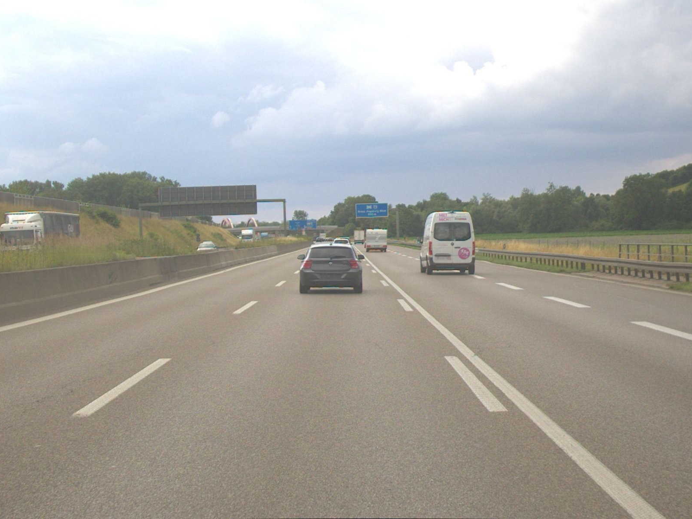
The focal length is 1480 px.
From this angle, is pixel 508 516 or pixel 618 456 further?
pixel 618 456

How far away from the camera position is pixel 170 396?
14581 millimetres

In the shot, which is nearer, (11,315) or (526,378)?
(526,378)

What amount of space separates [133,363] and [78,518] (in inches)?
405

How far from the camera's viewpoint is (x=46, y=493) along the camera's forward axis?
8.92m

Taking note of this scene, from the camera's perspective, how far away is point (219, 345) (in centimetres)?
2132

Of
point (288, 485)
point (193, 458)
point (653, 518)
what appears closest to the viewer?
point (653, 518)

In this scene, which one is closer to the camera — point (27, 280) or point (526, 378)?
point (526, 378)

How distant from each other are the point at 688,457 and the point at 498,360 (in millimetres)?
8351

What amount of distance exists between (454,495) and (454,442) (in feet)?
7.46

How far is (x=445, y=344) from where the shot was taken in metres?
21.4

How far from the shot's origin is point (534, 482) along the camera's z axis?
30.6 ft

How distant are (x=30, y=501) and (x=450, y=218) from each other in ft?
172

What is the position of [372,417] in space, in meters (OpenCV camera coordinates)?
(0.23, 1.34, 12.67)

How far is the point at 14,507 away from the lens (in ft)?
28.1

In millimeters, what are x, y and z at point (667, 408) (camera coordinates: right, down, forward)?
(2927, 1349, 13450)

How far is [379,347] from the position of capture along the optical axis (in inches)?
821

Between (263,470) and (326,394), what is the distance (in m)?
4.79

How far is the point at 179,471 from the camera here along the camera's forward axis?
987 centimetres

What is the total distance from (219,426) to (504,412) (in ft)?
8.65

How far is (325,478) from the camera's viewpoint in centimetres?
954

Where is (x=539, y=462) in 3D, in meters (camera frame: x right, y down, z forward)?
(1.32, 1.37, 10.11)

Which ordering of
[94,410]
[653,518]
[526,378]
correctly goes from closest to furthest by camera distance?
[653,518] < [94,410] < [526,378]
